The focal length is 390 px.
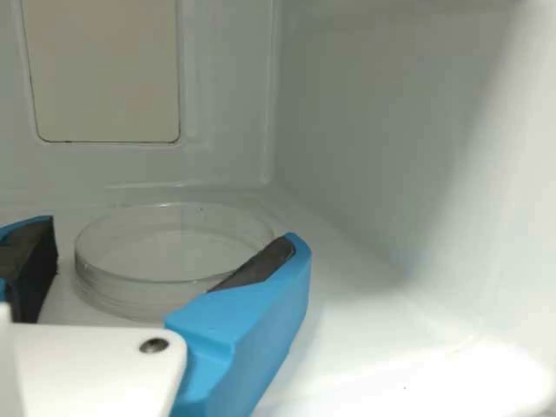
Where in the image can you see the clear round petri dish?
[173, 247]

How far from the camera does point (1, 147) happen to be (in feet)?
0.812
